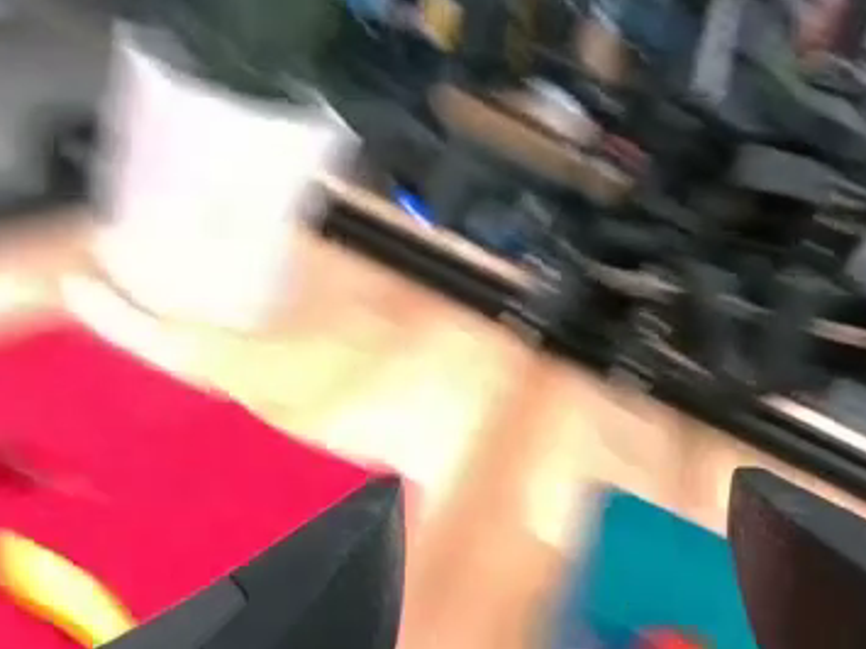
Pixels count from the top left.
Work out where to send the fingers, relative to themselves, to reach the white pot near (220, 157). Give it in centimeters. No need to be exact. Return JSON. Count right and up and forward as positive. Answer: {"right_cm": -17, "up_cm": 1, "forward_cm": 37}
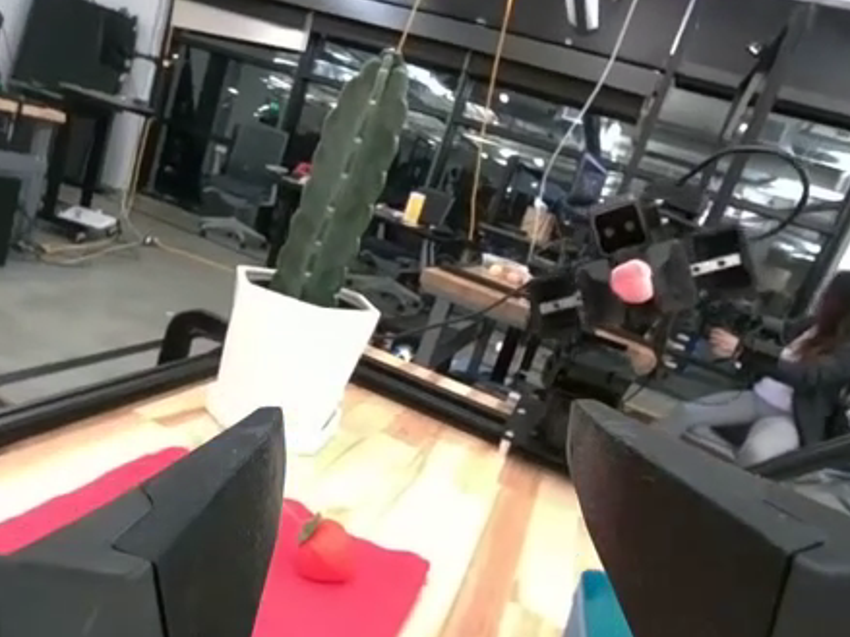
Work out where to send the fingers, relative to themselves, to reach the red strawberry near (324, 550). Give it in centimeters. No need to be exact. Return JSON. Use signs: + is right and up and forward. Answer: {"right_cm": -4, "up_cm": -22, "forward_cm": 24}
